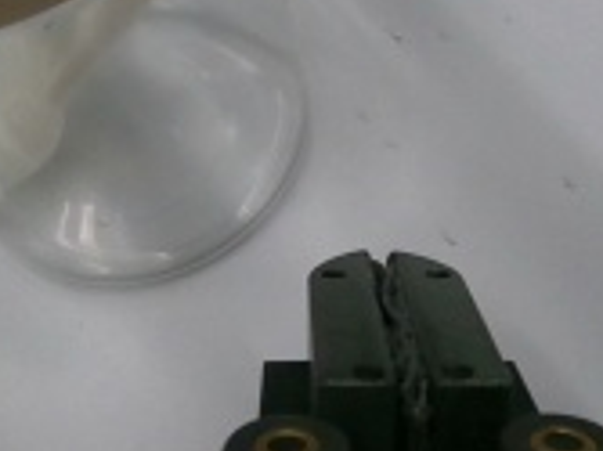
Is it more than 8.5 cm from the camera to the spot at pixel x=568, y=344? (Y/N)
Y.
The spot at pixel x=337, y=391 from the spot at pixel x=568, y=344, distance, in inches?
3.3 in.
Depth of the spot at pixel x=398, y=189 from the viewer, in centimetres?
16.4 cm.
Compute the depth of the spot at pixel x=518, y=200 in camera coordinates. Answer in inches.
6.3 in.
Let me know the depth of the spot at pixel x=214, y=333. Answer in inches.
6.1 in.
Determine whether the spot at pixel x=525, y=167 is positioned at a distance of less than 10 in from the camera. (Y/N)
Y.
